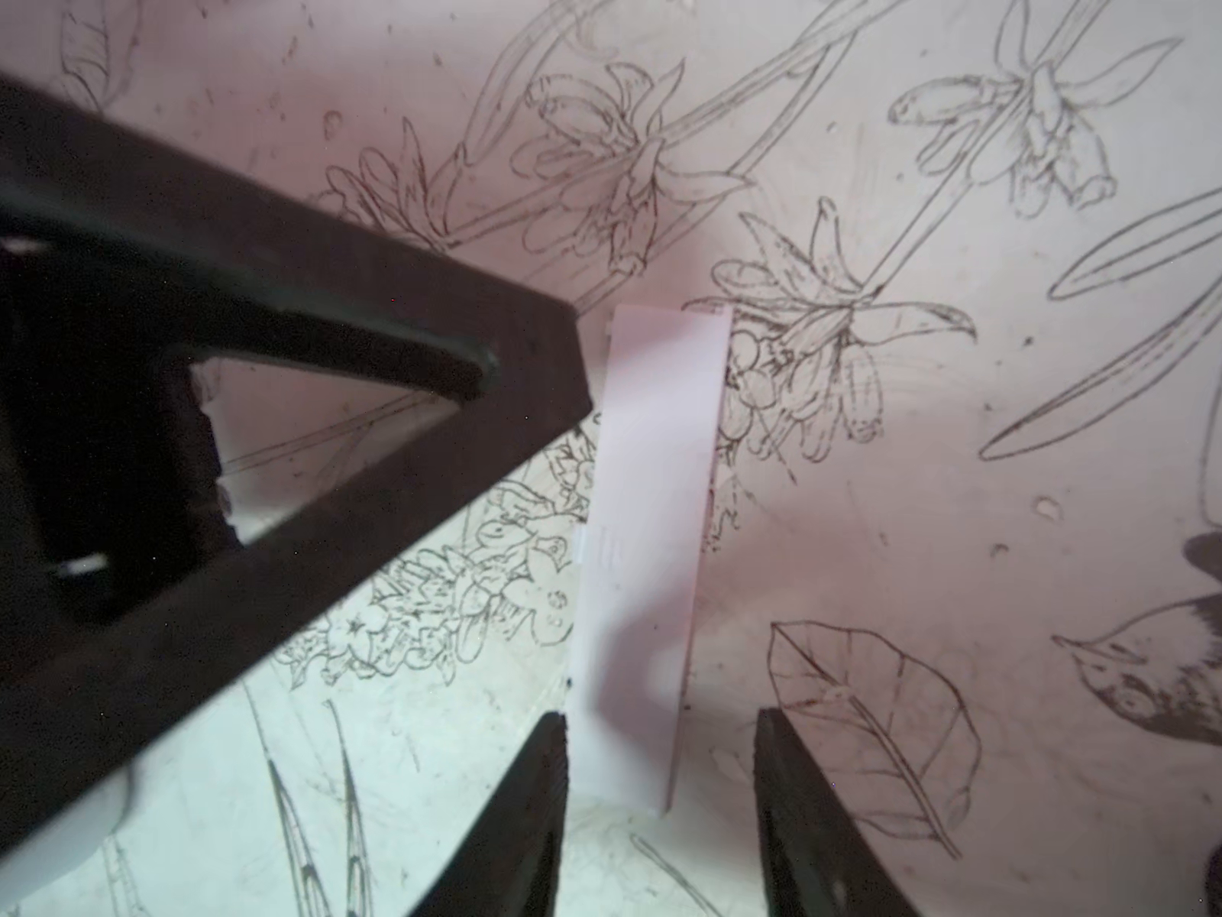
Query: What width must the gripper clear to close on the white plastic strip? In m, please.
Result: approx. 0.025 meters
Query: Report the depth value at the white plastic strip. In m, please.
Result: approx. 0.107 meters
